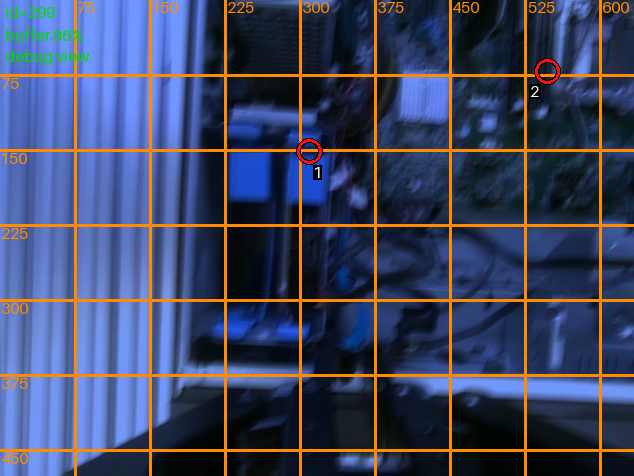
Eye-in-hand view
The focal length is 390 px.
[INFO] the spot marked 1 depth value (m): 0.208
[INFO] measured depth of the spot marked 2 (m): 0.334
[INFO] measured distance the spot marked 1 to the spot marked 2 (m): 0.259
